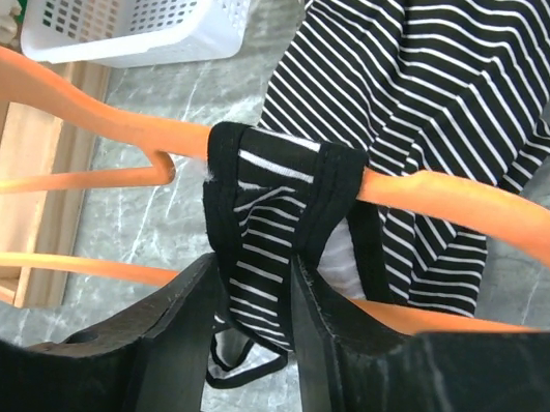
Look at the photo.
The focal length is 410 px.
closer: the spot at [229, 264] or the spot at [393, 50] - The spot at [229, 264]
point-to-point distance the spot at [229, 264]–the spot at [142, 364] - 0.084 metres
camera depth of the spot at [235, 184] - 0.127 metres
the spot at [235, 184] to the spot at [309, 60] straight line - 0.250 metres
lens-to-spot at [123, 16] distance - 0.517 metres
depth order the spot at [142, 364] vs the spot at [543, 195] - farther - The spot at [543, 195]
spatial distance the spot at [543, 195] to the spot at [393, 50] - 0.147 metres
